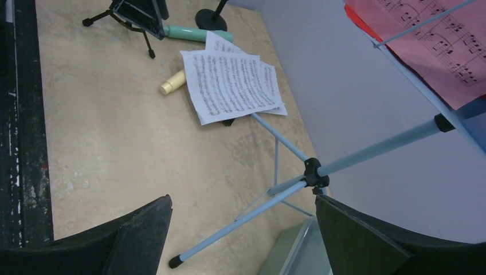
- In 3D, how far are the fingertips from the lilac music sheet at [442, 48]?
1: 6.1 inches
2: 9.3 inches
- 2: 9.3 inches
